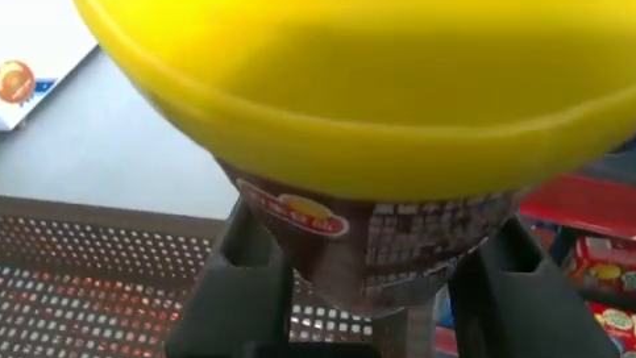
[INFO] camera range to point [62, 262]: 42 centimeters.
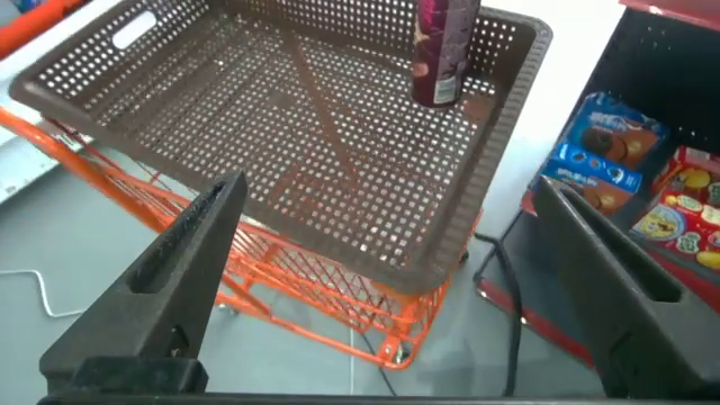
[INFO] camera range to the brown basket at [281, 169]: 43 centimeters.
